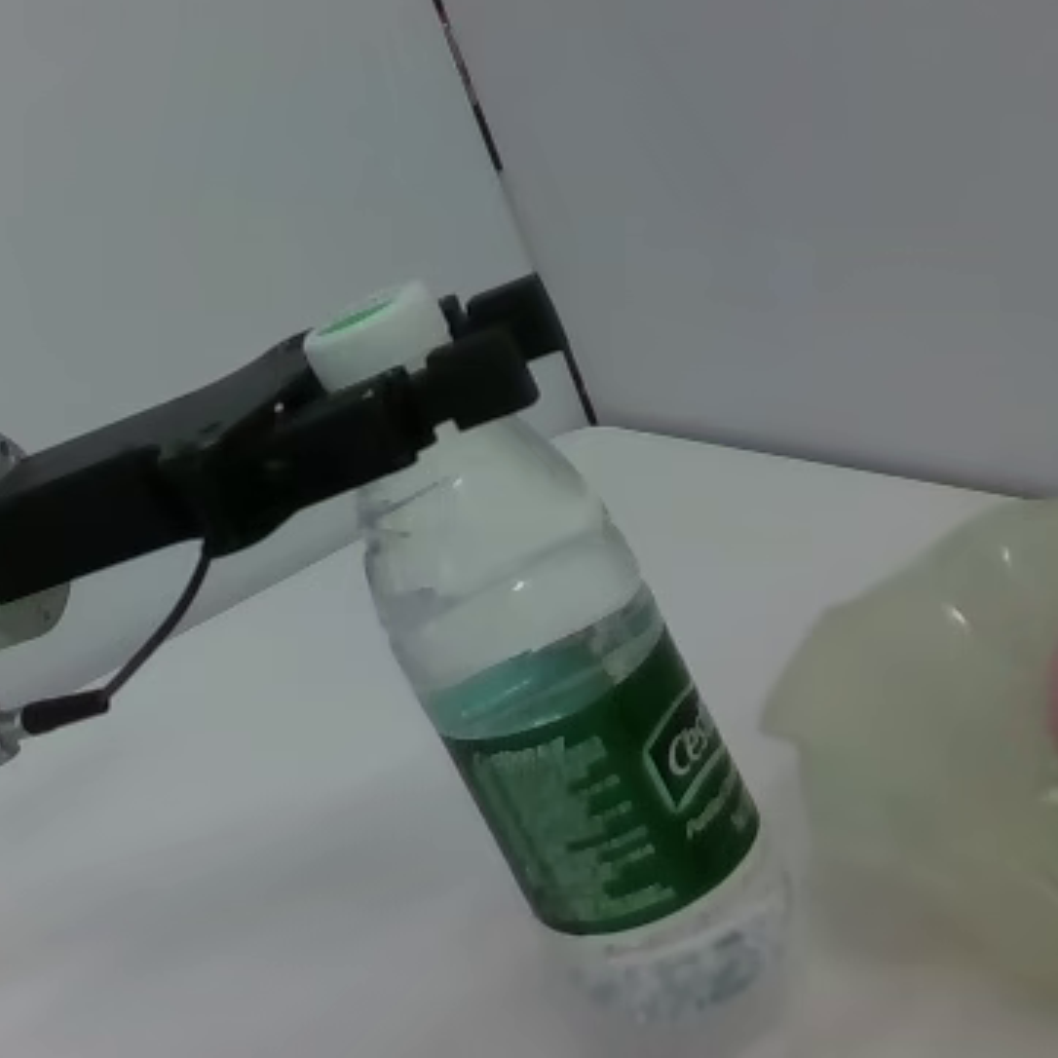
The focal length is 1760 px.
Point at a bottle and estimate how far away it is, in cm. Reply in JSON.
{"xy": [533, 647], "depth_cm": 42.3}
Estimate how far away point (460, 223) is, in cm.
94.4
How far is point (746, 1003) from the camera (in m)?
0.46
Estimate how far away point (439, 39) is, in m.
0.93
